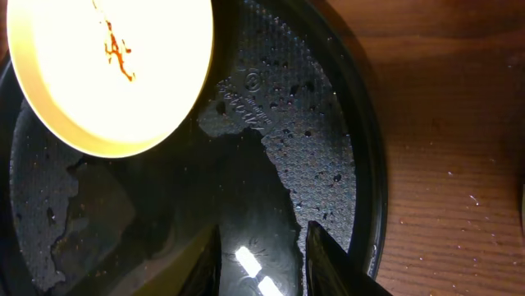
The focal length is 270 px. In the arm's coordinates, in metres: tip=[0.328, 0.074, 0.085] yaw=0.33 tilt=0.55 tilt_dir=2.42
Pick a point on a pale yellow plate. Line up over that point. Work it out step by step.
Pale yellow plate: pixel (113, 104)
Spot straight below the gripper: (299, 203)
Gap right in the picture ≈ -0.156 m
Gap up in the picture ≈ 0.076 m
Picture right, in the arm's axes = (cos(yaw), sin(yaw)) = (cos(0.33), sin(0.33)) = (0.946, 0.324)
Picture up, in the arm's axes = (-sin(yaw), cos(yaw)) = (-0.324, 0.946)
Move = gap right × picture right + gap up × picture up = -0.156 × (0.946, 0.324) + 0.076 × (-0.324, 0.946) = (-0.172, 0.021) m
New position = tip + move = (0.328, 0.074) + (-0.172, 0.021) = (0.156, 0.095) m
Distance to move = √((-0.172)² + 0.021²) = 0.173 m
Already lined up (within 0.02 m)? 0.173 ≥ 0.02, so no
